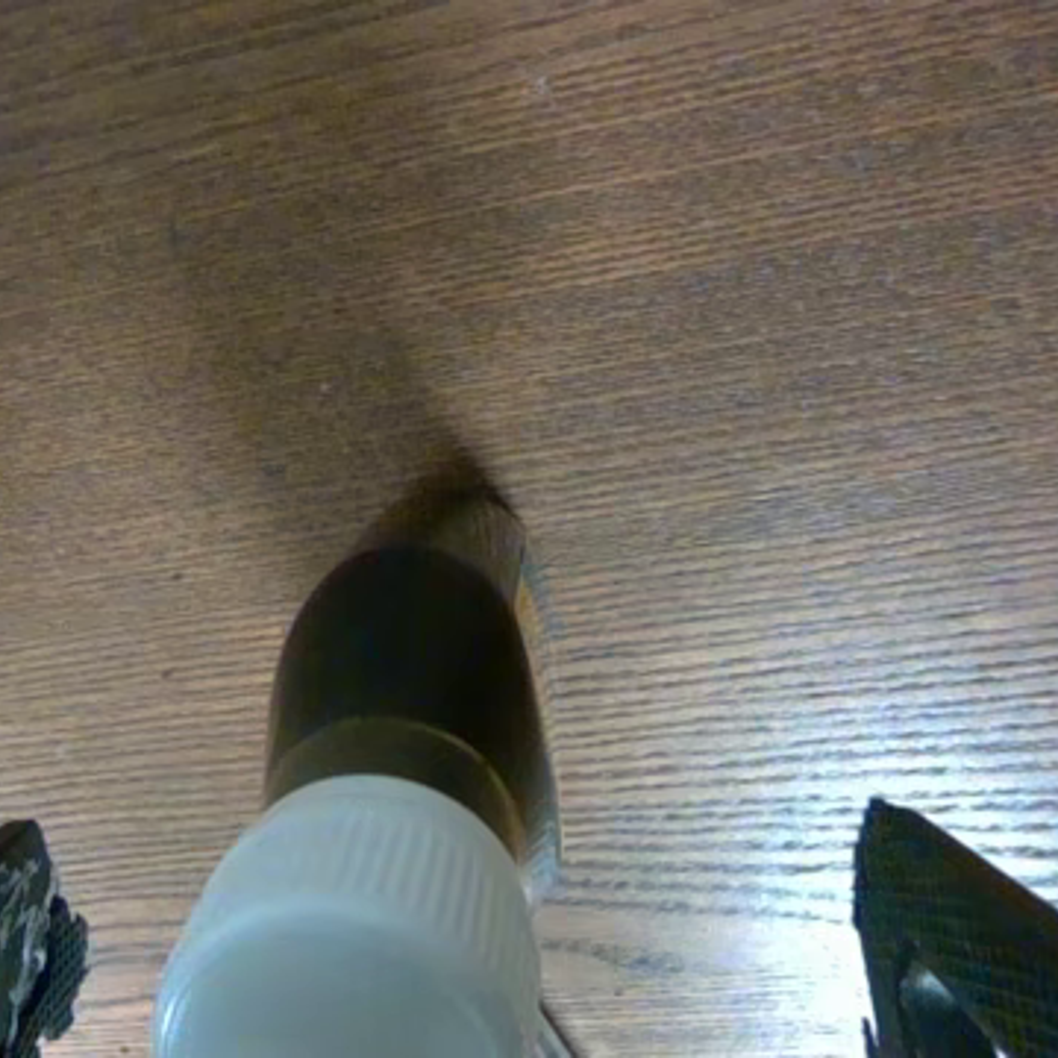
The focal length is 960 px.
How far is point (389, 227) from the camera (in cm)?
16.5
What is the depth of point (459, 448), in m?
0.171
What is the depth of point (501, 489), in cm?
17.2
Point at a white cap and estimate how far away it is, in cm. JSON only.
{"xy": [357, 944], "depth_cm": 6.8}
